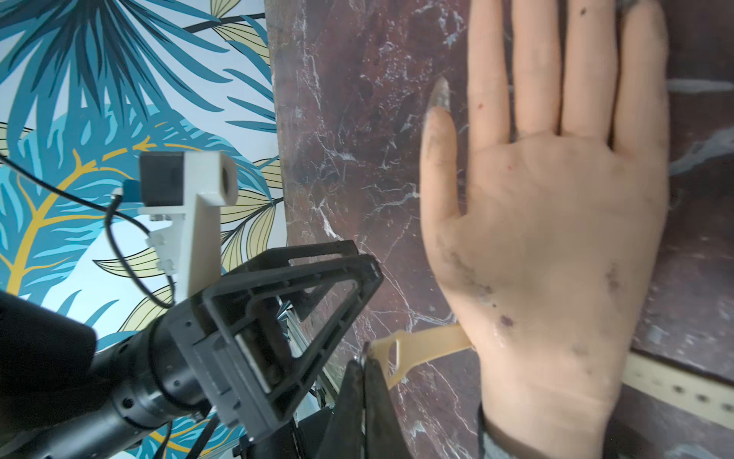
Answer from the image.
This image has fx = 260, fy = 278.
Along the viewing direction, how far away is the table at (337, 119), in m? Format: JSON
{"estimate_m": 0.309}

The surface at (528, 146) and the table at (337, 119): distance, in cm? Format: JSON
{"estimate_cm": 23.9}

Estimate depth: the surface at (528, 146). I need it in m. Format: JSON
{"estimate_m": 0.110}

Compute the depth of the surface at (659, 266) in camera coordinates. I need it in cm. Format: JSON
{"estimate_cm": 10.2}

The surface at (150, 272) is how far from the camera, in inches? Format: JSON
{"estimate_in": 20.1}

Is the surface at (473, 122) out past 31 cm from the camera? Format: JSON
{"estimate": false}

